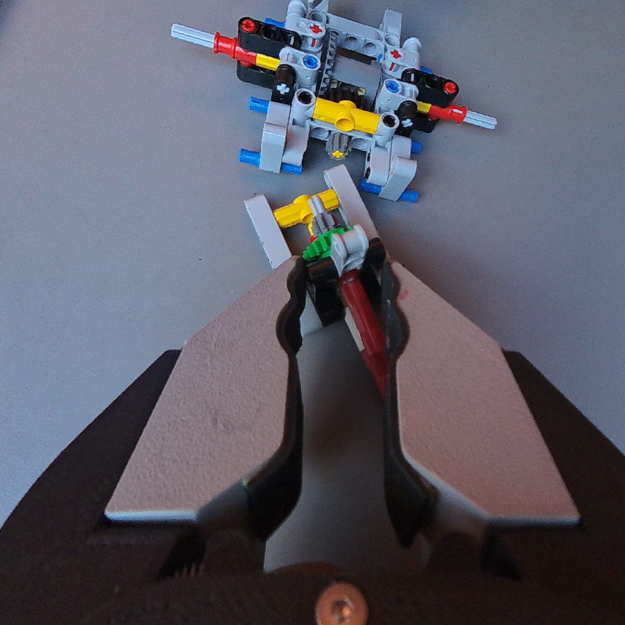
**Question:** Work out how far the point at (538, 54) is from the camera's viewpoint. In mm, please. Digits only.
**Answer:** 219

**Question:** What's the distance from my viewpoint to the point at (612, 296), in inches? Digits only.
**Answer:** 7

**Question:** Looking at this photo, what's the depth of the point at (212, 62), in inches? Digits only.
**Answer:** 7

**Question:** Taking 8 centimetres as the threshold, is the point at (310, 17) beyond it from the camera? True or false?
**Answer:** true

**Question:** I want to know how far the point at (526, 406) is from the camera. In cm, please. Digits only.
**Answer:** 8

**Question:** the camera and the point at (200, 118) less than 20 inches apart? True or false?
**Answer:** true

